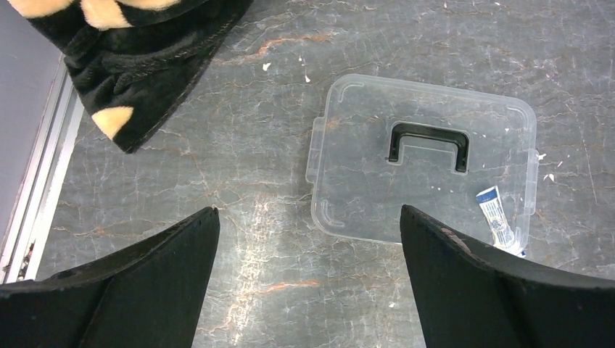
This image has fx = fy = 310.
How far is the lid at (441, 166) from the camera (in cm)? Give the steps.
Actual size ≈ 24.7 cm
Opposite edges: (309, 150), (536, 179)
Size in the image = sqrt((536 - 309)^2 + (179 - 150)^2) = 229 px
Distance = focal length * actual size / size in the image = 310 * 24.7 / 229 = 33.4 cm
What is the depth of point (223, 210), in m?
0.332
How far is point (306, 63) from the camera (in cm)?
34.5
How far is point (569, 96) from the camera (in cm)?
34.4
